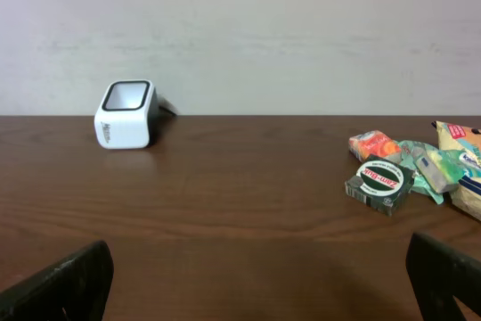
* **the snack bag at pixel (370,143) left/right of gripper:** right
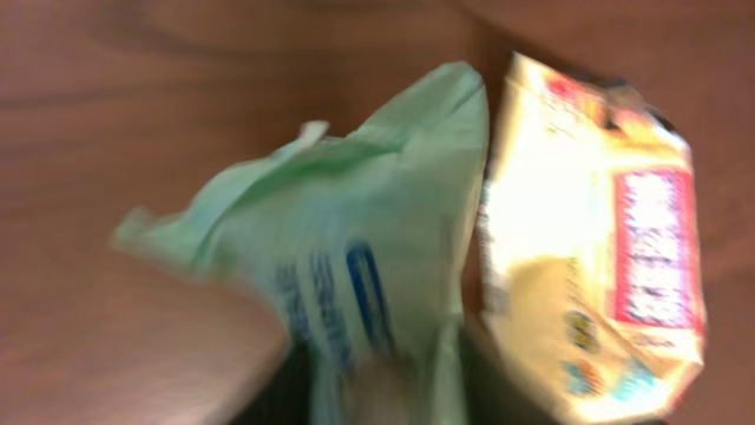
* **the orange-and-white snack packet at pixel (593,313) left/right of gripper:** right
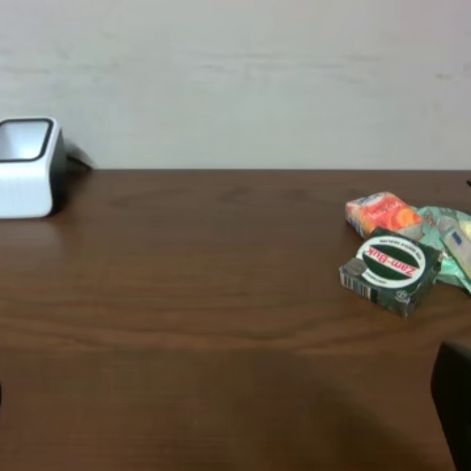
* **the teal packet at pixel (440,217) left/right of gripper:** right
